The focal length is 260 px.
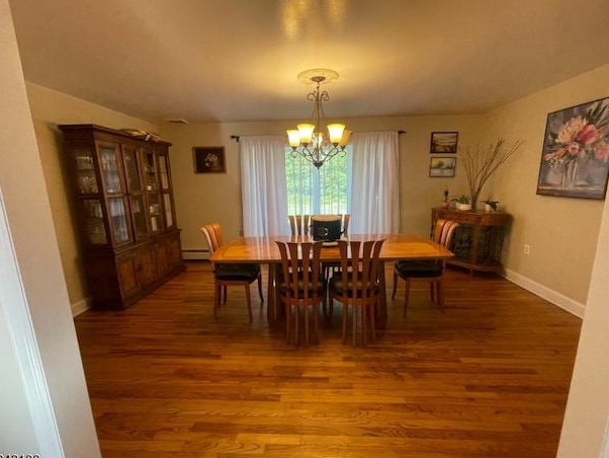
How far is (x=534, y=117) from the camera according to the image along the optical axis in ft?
9.87

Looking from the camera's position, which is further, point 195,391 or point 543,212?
point 543,212

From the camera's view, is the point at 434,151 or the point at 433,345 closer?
the point at 433,345

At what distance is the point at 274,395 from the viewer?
5.84ft

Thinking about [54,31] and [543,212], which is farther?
[543,212]

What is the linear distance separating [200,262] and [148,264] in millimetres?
1183

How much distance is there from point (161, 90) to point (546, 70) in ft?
12.1

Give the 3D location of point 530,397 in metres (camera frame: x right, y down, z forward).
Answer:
(1.45, 1.08, 1.69)

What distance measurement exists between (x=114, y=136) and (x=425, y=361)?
3791 mm

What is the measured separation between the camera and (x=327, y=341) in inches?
92.9

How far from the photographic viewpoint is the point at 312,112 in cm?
376

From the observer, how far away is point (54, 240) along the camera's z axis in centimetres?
95

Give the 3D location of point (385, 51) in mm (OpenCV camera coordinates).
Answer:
(613, -1333, 1952)

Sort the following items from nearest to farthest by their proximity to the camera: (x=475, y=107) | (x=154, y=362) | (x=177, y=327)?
1. (x=154, y=362)
2. (x=177, y=327)
3. (x=475, y=107)

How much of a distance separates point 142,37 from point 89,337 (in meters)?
2.54

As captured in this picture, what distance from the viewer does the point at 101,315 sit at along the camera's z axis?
289 centimetres

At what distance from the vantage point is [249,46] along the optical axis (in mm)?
1859

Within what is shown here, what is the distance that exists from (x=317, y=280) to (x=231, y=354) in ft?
3.07

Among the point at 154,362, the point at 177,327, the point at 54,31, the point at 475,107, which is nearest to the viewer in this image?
the point at 54,31

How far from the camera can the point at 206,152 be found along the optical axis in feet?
14.3

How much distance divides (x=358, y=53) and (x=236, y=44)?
0.90 meters

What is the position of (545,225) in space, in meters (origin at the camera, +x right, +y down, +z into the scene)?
(2.73, -0.04, 2.94)

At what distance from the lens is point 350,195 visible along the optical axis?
4278 millimetres
